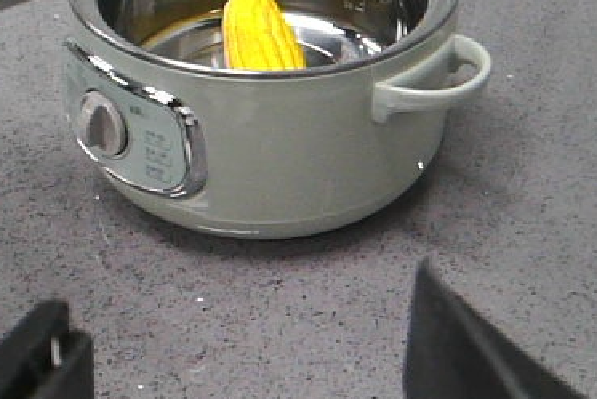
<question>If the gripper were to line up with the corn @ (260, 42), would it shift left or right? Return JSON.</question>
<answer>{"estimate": "right"}</answer>
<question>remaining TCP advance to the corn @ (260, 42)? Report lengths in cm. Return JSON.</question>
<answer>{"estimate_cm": 38.6}</answer>
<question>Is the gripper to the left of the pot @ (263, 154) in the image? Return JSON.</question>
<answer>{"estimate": true}</answer>
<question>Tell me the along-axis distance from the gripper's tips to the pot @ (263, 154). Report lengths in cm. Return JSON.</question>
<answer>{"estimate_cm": 28.9}</answer>
